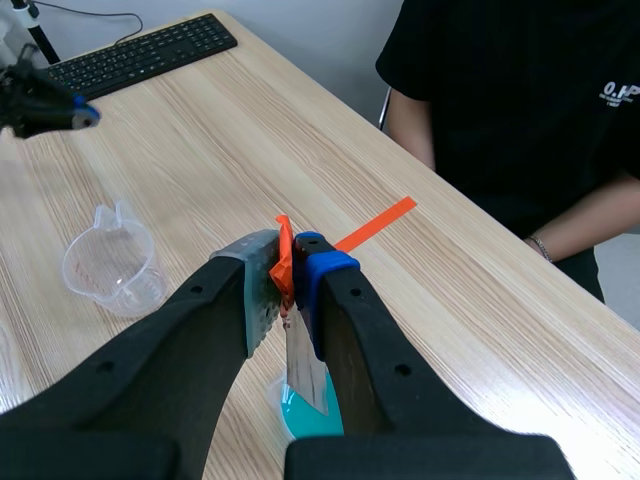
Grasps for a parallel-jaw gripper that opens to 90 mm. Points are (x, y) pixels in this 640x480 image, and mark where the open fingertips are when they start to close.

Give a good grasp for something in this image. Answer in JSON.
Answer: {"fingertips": [[128, 260], [161, 236]]}

